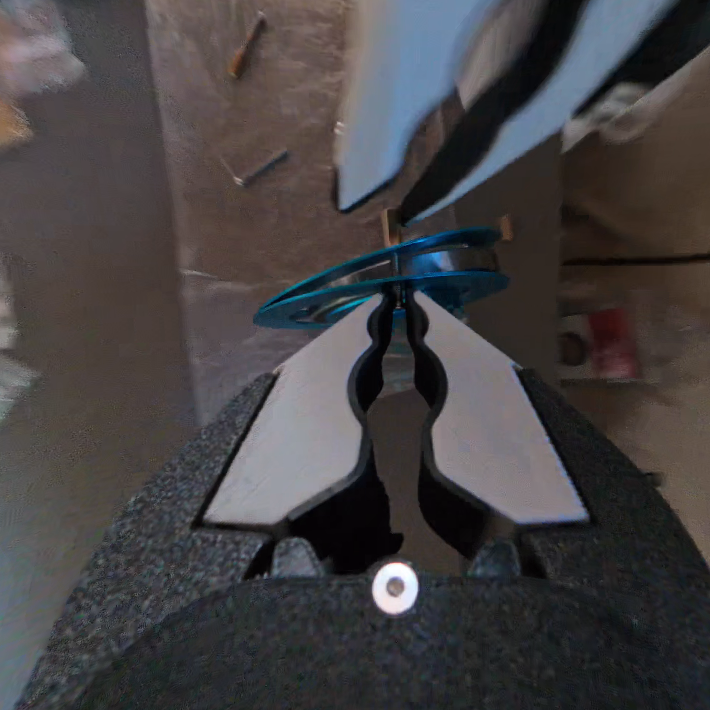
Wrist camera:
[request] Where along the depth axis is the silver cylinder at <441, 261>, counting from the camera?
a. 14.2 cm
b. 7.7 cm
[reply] a
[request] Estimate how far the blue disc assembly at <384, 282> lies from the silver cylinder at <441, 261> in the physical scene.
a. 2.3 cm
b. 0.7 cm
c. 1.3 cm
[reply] a
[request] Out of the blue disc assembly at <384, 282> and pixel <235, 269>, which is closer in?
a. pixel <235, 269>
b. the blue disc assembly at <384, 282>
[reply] b
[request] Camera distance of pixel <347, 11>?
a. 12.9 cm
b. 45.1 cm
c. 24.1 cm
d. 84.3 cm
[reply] c
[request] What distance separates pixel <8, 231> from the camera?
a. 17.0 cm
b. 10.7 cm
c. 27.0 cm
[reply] c
